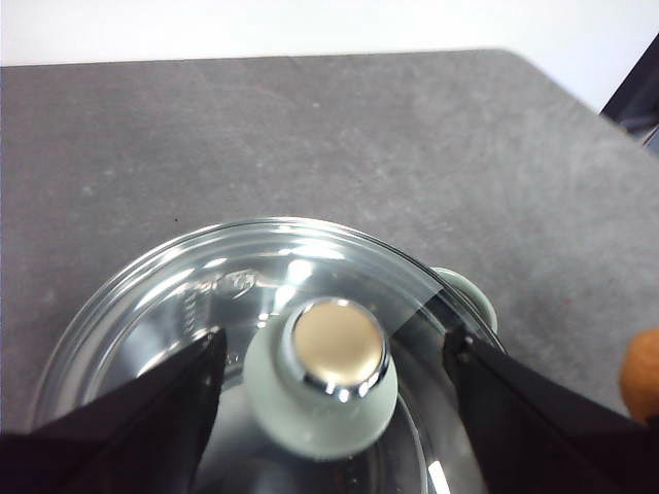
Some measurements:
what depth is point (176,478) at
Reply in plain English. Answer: The z-distance from the camera to point (176,478) is 0.097 m.
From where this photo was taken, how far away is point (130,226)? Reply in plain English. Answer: The distance from the camera to point (130,226) is 0.448 m.
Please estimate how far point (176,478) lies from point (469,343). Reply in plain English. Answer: The real-world distance between point (176,478) and point (469,343) is approximately 0.072 m.
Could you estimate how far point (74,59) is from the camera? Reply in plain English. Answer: The camera is separated from point (74,59) by 0.570 m.
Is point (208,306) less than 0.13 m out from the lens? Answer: no
